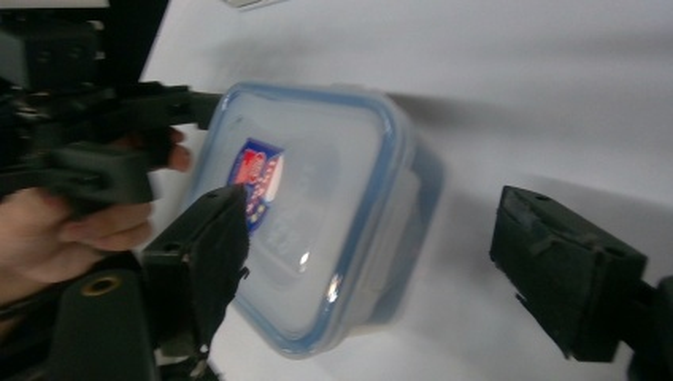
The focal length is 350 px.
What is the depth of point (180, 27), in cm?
42.7
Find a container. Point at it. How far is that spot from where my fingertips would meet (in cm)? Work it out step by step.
Where the fingertips would meet: pixel (363, 210), depth ~ 11.2 cm
Container: pixel (315, 145), depth ~ 12.6 cm
Ahead = object depth - fingertip depth = 12.6 - 11.2 = 1.4 cm
Right of the fingertips ~ -1.6 cm
Down from the fingertips ~ -2.3 cm
Distance = sqrt(ahead**2 + right**2 + down**2) = sqrt(1.4**2 + (-1.6)**2 + (-2.3)**2) = 3.1 cm
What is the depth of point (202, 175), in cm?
18.2
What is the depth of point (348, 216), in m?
0.11
